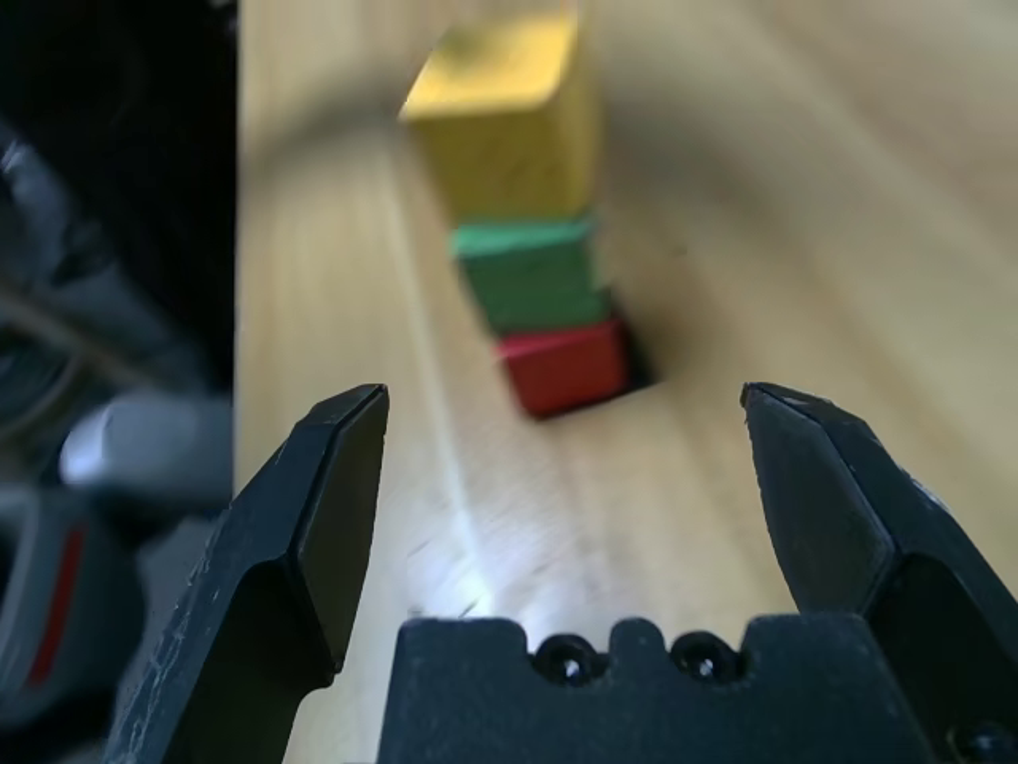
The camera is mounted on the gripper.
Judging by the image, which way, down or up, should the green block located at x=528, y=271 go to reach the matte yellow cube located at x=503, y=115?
Up.
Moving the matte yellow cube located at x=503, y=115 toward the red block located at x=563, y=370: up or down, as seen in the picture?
Down.
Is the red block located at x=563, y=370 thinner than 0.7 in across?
Nope.
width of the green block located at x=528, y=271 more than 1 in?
Yep.
